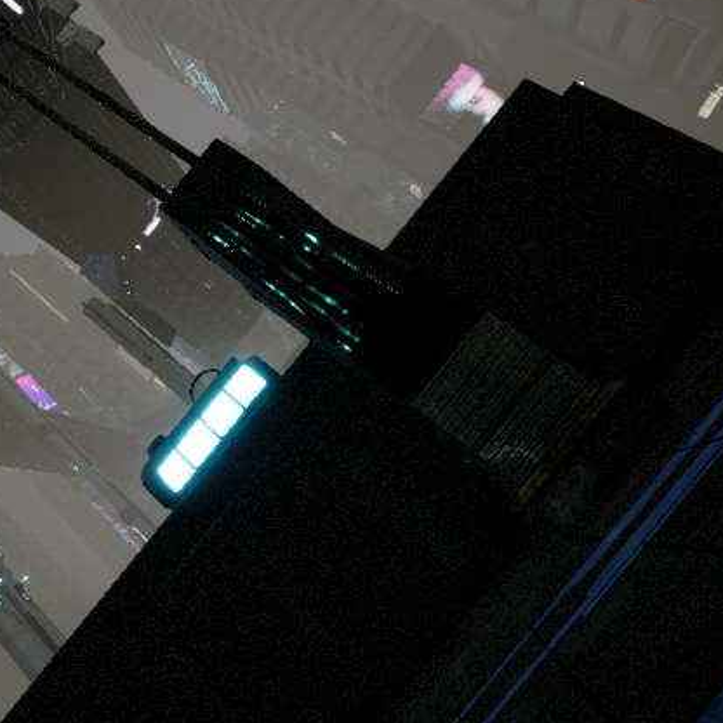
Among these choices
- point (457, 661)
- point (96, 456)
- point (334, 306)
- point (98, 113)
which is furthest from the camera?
point (96, 456)

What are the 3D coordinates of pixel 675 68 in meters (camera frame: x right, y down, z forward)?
(37.38, -35.03, 77.72)

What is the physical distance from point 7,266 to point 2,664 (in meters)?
52.6

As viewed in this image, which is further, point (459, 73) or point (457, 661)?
point (459, 73)

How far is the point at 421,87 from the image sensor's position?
2602 inches

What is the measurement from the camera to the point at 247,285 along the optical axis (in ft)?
11.9

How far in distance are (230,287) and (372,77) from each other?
4577 centimetres

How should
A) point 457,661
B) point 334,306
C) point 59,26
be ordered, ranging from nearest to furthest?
point 457,661, point 334,306, point 59,26

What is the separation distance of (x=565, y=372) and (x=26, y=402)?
142ft

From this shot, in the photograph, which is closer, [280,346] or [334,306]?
[334,306]

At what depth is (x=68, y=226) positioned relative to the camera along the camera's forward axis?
65.1ft

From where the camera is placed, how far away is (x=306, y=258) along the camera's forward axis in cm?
365

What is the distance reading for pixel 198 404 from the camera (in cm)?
413

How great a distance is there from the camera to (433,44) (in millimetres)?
65787

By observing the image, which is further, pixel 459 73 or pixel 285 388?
pixel 459 73

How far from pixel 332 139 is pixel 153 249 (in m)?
48.8

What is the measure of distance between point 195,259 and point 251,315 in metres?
7.48

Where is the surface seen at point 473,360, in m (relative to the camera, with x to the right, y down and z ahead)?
(0.56, 0.02, 3.02)

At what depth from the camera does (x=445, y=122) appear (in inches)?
3321

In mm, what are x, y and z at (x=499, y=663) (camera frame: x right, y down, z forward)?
(500, 1124, 2030)

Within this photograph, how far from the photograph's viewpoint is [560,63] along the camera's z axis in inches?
3431

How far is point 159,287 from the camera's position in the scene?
25.9 metres

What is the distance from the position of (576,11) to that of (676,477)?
92.6 meters
